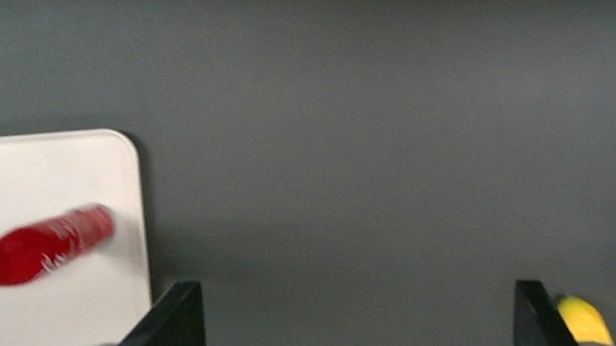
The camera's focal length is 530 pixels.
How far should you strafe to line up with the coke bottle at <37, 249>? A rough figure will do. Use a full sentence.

The lateral shift required before the jaws line up with the coke bottle at <37, 249> is 28 cm to the left.

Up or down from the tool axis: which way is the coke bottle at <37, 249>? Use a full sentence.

For pointing at the coke bottle at <37, 249>, the required vertical shift in the tool frame is down.

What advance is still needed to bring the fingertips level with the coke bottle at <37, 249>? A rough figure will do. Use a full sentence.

For the fingertips to be even with the coke bottle at <37, 249>, the arm must advance 26 cm.

